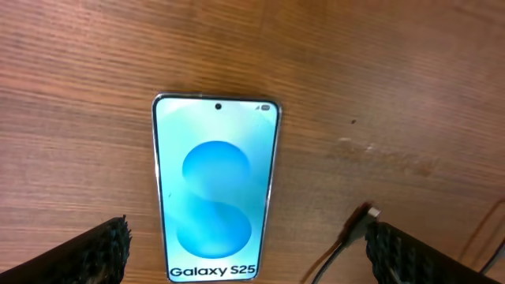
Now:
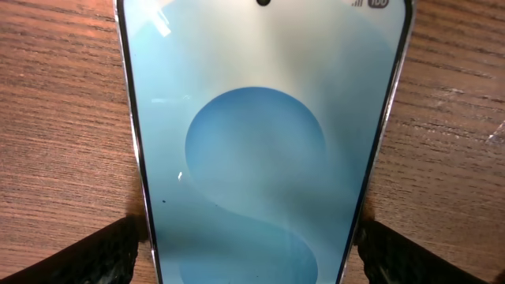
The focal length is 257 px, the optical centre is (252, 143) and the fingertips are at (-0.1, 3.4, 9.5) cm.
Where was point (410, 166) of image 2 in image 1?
[292, 171]
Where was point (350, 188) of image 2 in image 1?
[262, 183]
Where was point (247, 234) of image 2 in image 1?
[211, 211]
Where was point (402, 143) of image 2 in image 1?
[287, 161]
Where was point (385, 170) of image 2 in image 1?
[280, 173]
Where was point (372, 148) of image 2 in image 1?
[271, 164]
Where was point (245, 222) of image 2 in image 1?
[210, 205]
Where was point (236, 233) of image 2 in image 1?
[205, 211]
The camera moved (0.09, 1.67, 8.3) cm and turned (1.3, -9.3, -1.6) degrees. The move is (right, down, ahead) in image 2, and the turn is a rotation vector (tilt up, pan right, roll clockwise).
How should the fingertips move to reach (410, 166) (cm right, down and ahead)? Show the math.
Match in image 1: (292, 171)
Lens distortion: small
With the camera's turn undone = (292, 171) rotated by (-1.3, 9.3, 1.6) degrees = (335, 180)
Shift in x = 335 - 410 = -75 px
Pixels from centre = 335 - 252 = 83 px
Depth = (focal length · move right - pixels from centre · move ahead) / shift = (257 · 0.09 - 83 · 8.3) / (-75) = (23.13 - 688.9) / (-75) = -665.77 / (-75) = 8.9 cm
Right of the camera = (x - centre x) · depth / focal length = (410 - 252) · 8.9 / 257 = 5.5 cm
Down from the camera = (y - centre y) · depth / focal length = (166 - 143) · 8.9 / 257 = 0.8 cm
Offset = (right, down, depth) - fingertips = (5.5, 0.8, 8.9) - (-0.1, 3.4, 9.5) = (5.6, -2.6, -0.6) cm
Between the fingers? no
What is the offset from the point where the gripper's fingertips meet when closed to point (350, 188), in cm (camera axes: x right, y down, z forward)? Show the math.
Match in image 1: (262, 183)
Lens distortion: small
With the camera's turn undone = (262, 183) rotated by (-1.3, 9.3, 1.6) degrees = (303, 191)
Shift in x = 303 - 350 = -47 px
Pixels from centre = 303 - 252 = 51 px
Depth = (focal length · move right - pixels from centre · move ahead) / shift = (257 · 0.09 - 51 · 8.3) / (-47) = (23.13 - 423.3) / (-47) = -400.17 / (-47) = 8.5 cm
Right of the camera = (x - centre x) · depth / focal length = (350 - 252) · 8.5 / 257 = 3.2 cm
Down from the camera = (y - centre y) · depth / focal length = (188 - 143) · 8.5 / 257 = 1.5 cm
Offset = (right, down, depth) - fingertips = (3.2, 1.5, 8.5) - (-0.1, 3.4, 9.5) = (3.3, -1.9, -1.0) cm
Between the fingers? no
